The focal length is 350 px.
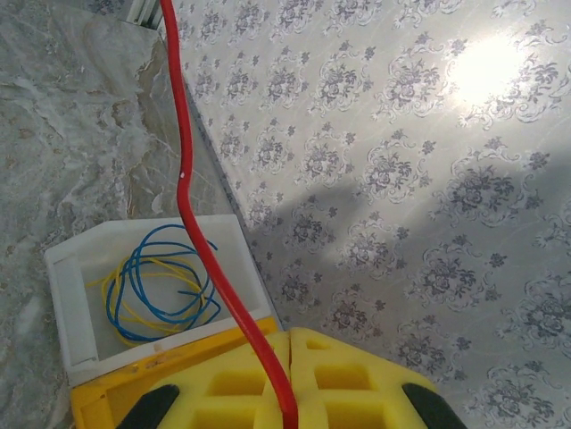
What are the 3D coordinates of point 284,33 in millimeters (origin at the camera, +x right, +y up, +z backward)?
(-3, 224, -429)

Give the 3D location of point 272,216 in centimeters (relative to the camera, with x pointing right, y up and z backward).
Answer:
(-1.9, -0.2, -47.9)

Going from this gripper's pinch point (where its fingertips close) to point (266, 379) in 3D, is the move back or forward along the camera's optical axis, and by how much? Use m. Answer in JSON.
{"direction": "back", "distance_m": 0.025}

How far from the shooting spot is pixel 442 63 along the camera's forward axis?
1.011 feet

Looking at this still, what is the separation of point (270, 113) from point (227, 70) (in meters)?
0.11

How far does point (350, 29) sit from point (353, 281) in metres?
0.28

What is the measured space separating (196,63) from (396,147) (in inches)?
14.82

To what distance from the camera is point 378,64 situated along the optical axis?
34.9 centimetres

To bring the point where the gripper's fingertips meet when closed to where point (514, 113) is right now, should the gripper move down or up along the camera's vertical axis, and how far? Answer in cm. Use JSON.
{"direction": "up", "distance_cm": 11.6}

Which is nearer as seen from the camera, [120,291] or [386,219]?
[120,291]

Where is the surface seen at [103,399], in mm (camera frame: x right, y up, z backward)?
(-143, -144, -270)

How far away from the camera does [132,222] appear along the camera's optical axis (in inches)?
12.70

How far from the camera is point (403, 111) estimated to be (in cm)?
33.7

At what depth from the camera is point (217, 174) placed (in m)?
0.53

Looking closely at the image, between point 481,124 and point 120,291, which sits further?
point 120,291

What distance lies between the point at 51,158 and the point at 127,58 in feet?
0.74

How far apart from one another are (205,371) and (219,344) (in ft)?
0.87

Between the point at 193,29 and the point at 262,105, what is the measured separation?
0.21m

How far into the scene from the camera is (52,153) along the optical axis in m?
0.39

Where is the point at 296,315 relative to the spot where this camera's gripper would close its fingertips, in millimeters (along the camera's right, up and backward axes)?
(12, -100, -375)

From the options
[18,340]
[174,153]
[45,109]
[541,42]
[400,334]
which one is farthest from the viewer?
[174,153]

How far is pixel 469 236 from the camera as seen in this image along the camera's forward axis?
309 millimetres

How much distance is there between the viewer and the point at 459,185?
1.018 feet

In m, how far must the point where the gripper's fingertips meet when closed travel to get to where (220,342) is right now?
0.25

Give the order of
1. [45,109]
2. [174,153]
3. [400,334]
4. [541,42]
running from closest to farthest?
[541,42] < [400,334] < [45,109] < [174,153]

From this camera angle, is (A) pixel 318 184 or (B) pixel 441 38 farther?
(A) pixel 318 184

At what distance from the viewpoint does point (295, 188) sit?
0.44 m
